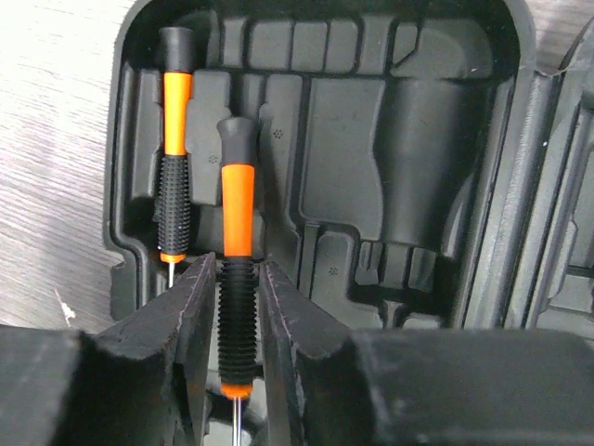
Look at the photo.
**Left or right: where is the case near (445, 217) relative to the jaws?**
Right.

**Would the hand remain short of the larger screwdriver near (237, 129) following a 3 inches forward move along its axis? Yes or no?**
No.

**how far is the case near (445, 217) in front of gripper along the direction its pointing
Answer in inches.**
About 0.4 inches.

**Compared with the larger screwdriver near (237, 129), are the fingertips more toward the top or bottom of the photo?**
Bottom.

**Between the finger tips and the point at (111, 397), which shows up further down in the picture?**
The point at (111, 397).

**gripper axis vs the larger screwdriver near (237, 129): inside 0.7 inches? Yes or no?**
No.

